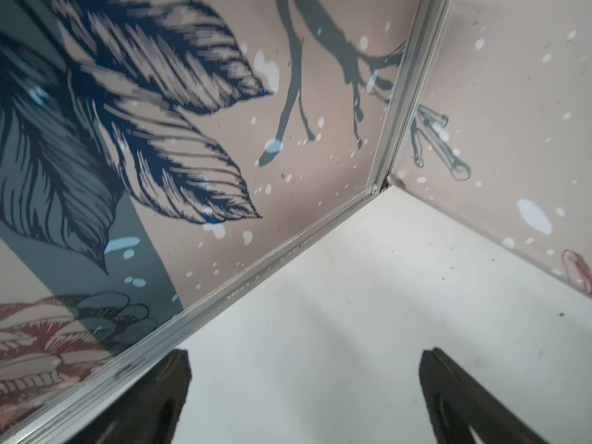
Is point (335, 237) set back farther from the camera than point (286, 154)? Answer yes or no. yes
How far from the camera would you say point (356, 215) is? 18.0 in
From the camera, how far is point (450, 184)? 19.2 in
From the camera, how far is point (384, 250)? 15.9 in
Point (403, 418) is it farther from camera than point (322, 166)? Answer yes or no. no
